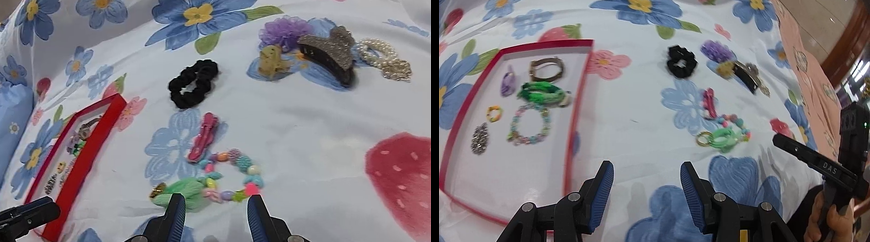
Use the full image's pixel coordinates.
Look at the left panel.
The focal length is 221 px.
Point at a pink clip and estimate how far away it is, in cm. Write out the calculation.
Position in the image: (202, 136)
Endpoints: (194, 163), (213, 114)
Size in pixels = √((213 - 194)² + (163 - 114)²) = 53 px
Physical size ≈ 5.9 cm
Distance from the camera = focal length × physical size / size in pixels = 221 × 5.9 / 53 = 24.6 cm
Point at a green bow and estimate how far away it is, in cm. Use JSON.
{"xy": [194, 190], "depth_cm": 19.3}
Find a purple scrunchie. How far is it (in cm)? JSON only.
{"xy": [282, 31], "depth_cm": 27.2}
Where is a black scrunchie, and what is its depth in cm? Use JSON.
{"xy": [193, 84], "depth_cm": 30.0}
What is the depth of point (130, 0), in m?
0.484
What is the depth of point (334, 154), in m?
0.167
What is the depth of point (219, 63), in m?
0.327
